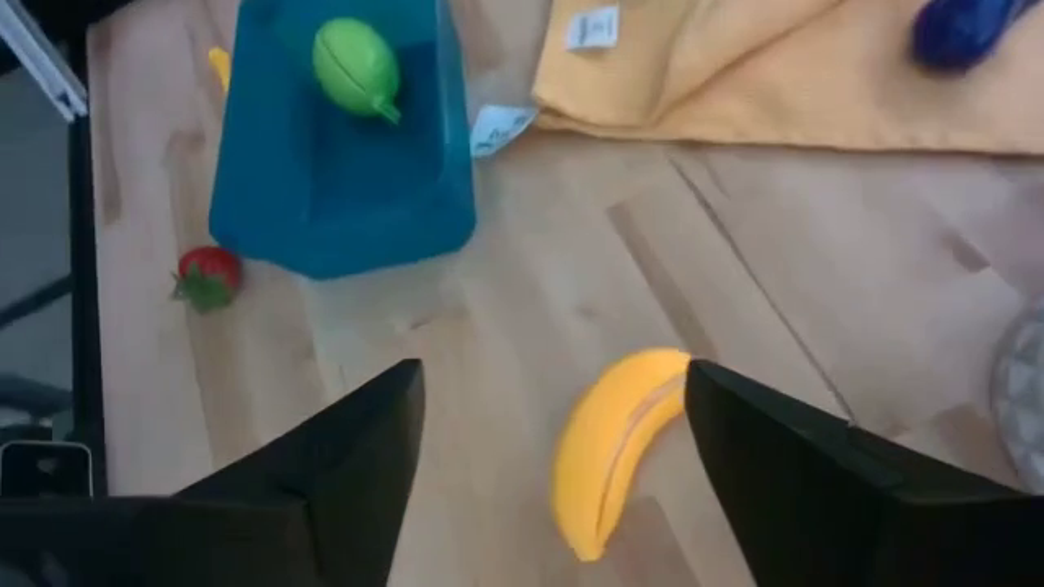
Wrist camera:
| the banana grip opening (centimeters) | 3.4 |
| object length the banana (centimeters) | 8.5 |
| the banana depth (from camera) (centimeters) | 20.9 |
